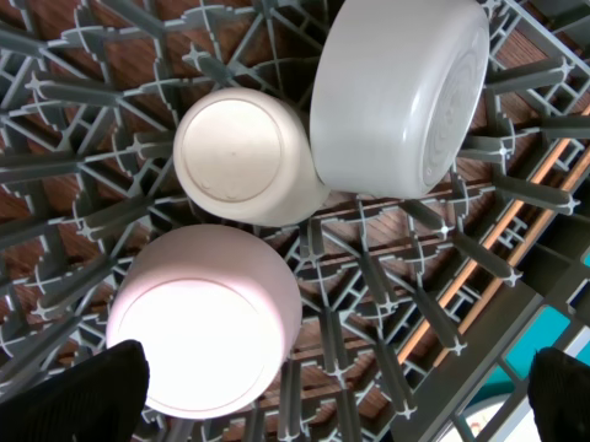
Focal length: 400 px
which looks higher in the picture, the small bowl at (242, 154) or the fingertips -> the small bowl at (242, 154)
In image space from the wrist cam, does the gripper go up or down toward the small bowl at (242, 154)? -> up
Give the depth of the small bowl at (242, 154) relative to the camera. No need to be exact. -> 17 centimetres
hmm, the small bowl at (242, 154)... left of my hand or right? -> left
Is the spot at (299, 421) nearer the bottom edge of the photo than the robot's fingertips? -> yes
